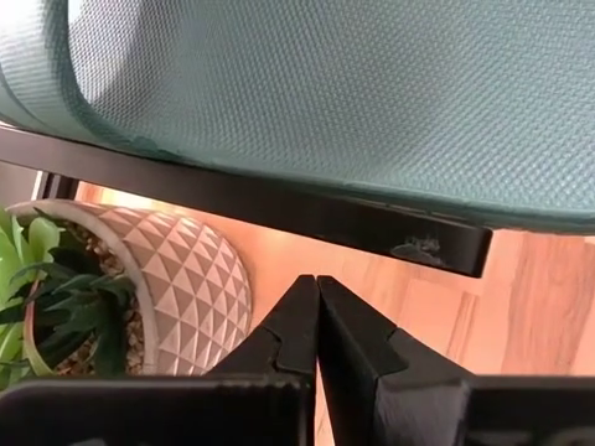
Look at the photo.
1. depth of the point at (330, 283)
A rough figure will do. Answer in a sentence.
The point at (330, 283) is at a depth of 10 cm.
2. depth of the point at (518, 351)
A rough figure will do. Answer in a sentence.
The point at (518, 351) is at a depth of 24 cm.
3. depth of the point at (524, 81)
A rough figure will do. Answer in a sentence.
The point at (524, 81) is at a depth of 9 cm.
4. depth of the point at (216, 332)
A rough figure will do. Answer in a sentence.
The point at (216, 332) is at a depth of 23 cm.
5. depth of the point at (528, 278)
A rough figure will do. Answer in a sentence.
The point at (528, 278) is at a depth of 24 cm.
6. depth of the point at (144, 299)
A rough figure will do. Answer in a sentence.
The point at (144, 299) is at a depth of 18 cm.
